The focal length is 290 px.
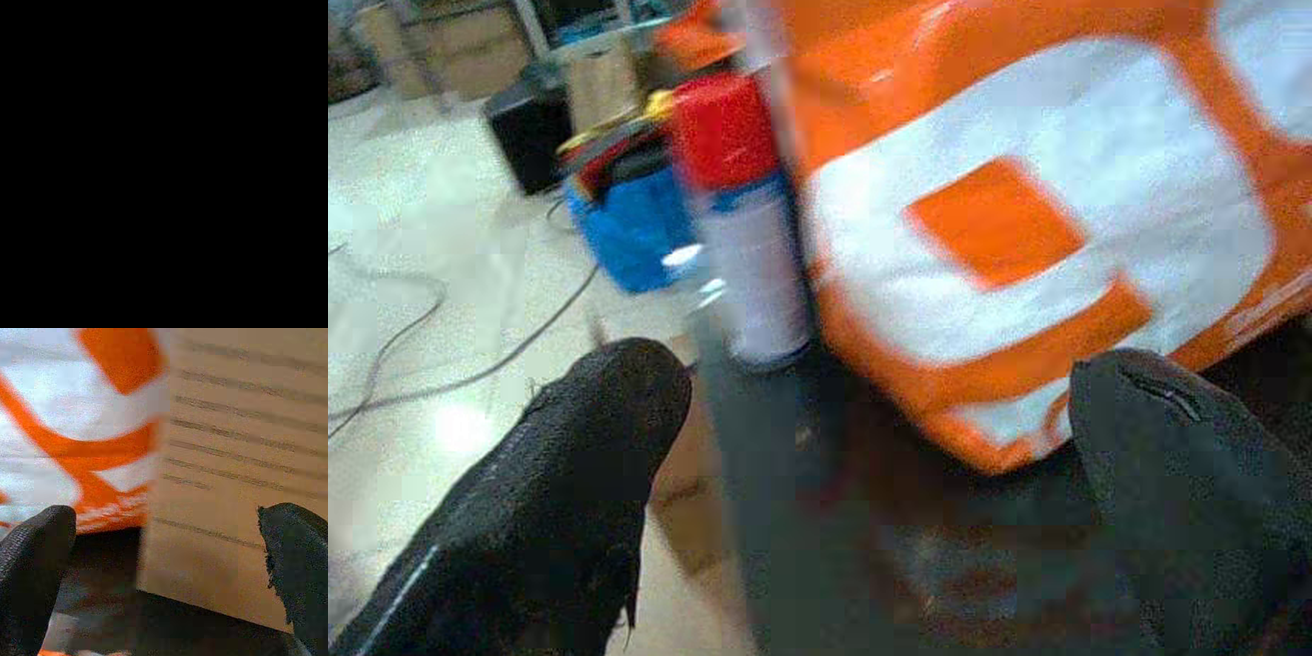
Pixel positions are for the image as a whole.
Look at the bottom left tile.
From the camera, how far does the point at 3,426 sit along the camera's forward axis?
20.5cm

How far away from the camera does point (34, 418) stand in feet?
0.663

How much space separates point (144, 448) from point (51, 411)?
7.7 cm

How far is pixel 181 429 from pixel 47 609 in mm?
105

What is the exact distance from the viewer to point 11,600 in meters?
0.060

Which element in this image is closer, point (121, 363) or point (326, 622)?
point (326, 622)

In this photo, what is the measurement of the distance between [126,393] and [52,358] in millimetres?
53

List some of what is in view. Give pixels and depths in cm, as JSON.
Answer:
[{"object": "cardboard box", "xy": [261, 462], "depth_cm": 14.9}, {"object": "bag", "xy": [27, 427], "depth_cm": 20.6}]

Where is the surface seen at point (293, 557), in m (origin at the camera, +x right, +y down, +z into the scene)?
(0.037, 0.019, 0.085)

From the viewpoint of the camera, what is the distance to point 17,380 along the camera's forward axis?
18.4 centimetres

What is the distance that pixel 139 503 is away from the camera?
27.9cm

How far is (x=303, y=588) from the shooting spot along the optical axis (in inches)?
3.16

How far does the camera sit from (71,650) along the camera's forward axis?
0.244m

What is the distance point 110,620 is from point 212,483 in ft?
0.585

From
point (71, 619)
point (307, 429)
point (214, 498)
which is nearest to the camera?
point (307, 429)

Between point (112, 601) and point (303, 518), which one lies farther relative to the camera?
point (112, 601)

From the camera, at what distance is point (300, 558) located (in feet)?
0.269

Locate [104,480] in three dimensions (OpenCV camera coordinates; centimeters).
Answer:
(-5.3, -1.0, 25.0)
